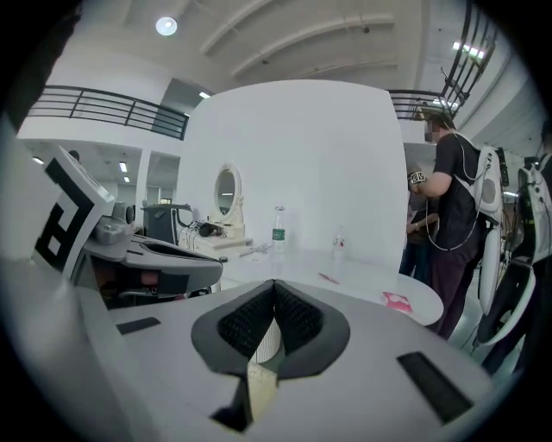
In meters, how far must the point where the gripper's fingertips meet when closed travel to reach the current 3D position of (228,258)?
0.680

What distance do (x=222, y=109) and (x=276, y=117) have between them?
1.281m

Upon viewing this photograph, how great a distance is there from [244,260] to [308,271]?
13.82 inches

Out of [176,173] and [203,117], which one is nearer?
[203,117]

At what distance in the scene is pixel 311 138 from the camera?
901 mm

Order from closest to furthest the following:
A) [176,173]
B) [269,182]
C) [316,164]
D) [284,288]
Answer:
[284,288], [316,164], [269,182], [176,173]

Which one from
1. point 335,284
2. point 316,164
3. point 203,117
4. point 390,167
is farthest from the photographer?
point 203,117

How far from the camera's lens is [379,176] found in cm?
66.6

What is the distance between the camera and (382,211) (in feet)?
2.186

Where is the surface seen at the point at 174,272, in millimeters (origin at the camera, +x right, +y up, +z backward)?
(-86, -46, -89)

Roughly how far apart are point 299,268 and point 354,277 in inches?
10.45

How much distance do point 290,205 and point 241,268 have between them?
24.33 inches

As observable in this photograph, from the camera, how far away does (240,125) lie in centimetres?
137.6

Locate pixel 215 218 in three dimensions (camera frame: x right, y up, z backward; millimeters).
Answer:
(-797, -13, -1613)

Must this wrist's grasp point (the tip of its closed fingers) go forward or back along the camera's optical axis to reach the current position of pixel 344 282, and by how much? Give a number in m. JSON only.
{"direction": "forward", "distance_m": 0.370}

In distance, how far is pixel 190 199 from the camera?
214.3cm

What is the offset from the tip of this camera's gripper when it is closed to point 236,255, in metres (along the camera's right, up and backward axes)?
(-0.235, -0.176, -0.660)

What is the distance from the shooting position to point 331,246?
0.850 meters

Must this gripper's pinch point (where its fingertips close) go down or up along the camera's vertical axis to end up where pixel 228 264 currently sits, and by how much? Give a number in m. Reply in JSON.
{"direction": "down", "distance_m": 0.186}

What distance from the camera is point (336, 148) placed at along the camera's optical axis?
0.804 m

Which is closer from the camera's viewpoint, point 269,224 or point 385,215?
point 385,215

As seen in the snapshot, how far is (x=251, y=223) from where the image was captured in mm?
1277

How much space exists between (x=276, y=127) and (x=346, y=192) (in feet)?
2.861

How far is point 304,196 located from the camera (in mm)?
954

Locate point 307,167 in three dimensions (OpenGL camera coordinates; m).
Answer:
(0.235, 0.376, -0.932)

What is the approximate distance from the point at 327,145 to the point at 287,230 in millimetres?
711

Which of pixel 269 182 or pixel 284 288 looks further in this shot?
pixel 269 182
